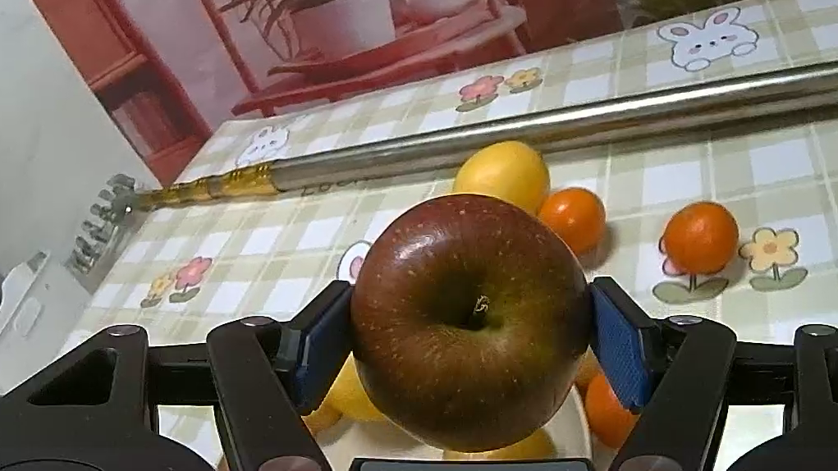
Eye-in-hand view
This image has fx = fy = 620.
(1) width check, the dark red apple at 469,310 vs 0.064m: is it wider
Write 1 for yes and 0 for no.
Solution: 0
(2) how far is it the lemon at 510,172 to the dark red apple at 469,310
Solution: Approximately 0.220m
